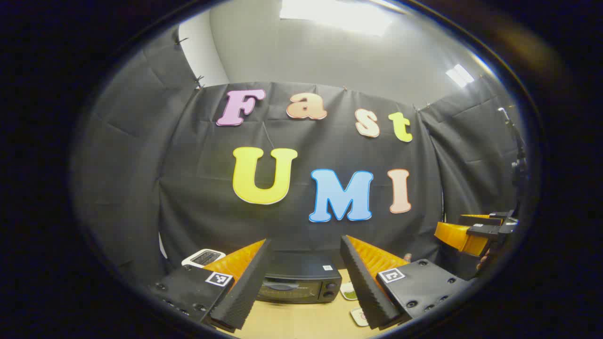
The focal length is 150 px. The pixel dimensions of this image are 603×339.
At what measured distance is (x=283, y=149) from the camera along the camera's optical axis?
833 millimetres

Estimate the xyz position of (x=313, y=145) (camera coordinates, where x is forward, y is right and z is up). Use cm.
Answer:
(86.2, 7.0, 18.0)

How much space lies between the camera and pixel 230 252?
0.644 meters

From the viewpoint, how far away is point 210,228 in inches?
25.94

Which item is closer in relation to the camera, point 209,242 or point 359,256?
point 359,256

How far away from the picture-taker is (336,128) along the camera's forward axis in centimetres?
90.8

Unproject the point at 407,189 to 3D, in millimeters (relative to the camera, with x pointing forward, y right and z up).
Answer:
(839, 720, -124)

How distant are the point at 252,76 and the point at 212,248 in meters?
2.643

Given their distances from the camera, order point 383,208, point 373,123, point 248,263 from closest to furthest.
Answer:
point 248,263 → point 383,208 → point 373,123

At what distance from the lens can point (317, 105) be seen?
93.6 centimetres

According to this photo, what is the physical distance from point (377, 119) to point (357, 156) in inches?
16.45

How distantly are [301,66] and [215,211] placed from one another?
2.274 meters

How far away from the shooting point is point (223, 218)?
0.685 meters

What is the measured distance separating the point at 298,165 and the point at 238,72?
7.629ft

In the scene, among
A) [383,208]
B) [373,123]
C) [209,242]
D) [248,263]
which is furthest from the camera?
[373,123]

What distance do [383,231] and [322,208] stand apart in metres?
0.426

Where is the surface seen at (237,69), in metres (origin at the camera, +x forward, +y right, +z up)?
(1.714, -1.050, 1.906)

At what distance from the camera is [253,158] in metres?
0.796

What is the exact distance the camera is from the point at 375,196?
2.634 ft

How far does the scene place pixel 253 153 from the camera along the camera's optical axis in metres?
0.806

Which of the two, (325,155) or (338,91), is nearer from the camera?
(325,155)

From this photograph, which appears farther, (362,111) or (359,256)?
(362,111)

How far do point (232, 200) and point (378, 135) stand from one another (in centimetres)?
103.4
